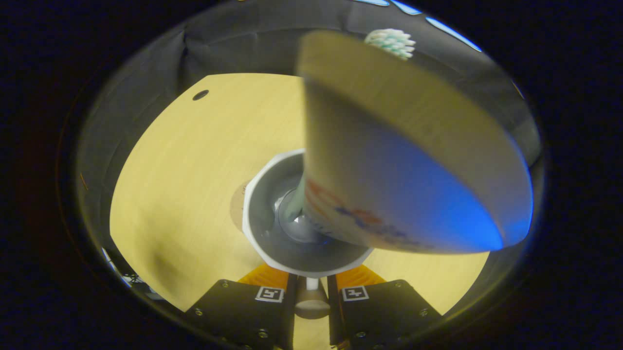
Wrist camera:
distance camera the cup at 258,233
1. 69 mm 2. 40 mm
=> 1
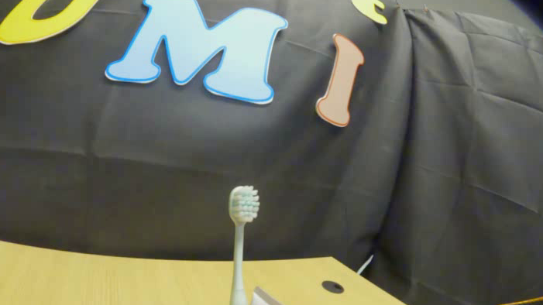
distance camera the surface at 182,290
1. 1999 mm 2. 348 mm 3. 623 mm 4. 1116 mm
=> 2
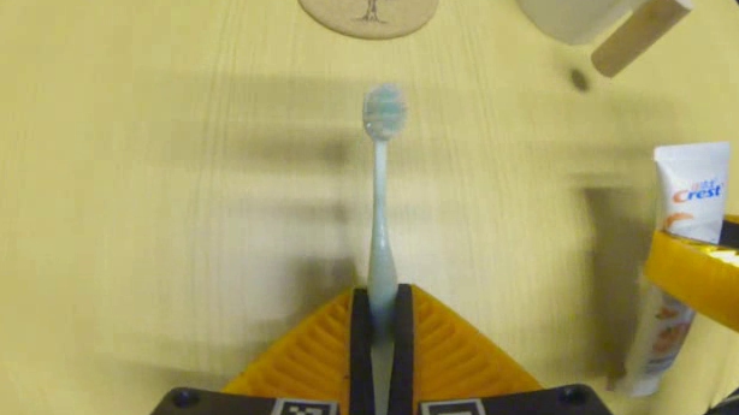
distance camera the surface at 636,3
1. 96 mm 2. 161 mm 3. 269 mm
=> 2
